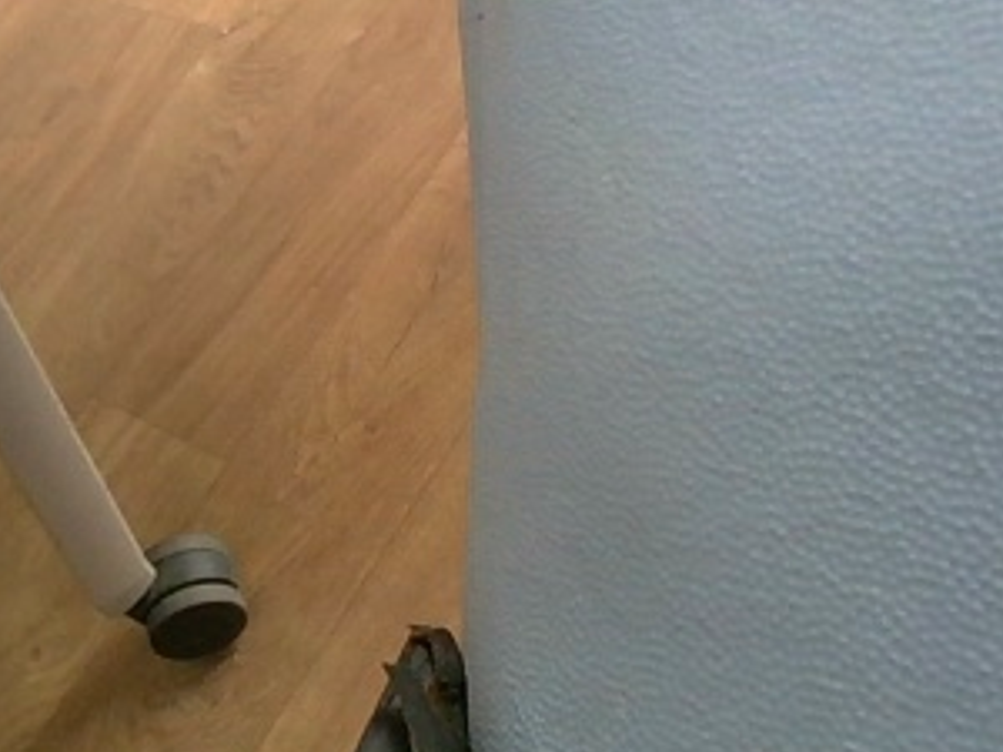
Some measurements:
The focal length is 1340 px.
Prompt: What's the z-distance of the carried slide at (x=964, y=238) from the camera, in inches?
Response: 2.4

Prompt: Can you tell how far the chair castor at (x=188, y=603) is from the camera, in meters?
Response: 0.649

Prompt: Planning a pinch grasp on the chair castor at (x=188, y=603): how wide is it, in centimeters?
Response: 5.7

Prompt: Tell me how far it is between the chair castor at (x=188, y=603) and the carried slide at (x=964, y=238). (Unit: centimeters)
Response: 60.9

